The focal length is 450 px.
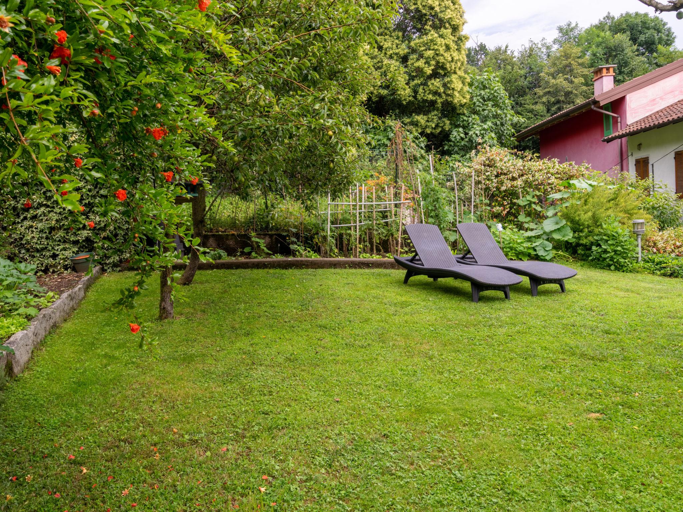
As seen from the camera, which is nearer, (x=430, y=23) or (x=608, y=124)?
(x=608, y=124)

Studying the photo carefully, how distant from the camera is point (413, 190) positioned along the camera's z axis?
8633mm

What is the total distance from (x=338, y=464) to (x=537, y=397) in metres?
1.51

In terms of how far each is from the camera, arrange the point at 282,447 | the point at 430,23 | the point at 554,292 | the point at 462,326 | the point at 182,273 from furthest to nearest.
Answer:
the point at 430,23 > the point at 182,273 > the point at 554,292 > the point at 462,326 > the point at 282,447

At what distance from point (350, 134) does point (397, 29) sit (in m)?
14.7

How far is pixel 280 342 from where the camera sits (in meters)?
4.20

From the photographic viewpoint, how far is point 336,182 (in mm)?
6422

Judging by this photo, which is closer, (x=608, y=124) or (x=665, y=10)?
(x=665, y=10)

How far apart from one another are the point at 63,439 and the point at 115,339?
179 cm

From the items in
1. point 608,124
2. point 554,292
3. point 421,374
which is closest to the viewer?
point 421,374

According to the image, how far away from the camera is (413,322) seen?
4.74 m

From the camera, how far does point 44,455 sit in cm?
247

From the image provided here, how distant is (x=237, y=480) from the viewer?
7.44 ft

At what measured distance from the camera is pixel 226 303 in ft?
18.0

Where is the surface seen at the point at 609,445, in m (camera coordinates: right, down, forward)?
(1.49, 1.05, 2.52)

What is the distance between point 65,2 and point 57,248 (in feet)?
21.5

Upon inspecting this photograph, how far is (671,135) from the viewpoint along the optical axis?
461 inches

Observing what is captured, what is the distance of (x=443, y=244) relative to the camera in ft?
22.6

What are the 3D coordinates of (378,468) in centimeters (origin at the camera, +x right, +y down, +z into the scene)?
(19, 111, 235)

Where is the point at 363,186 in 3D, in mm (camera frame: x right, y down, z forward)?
(399, -1297, 8391)

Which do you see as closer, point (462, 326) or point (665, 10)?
point (665, 10)

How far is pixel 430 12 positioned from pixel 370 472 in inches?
707

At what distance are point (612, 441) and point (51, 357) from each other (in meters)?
4.19
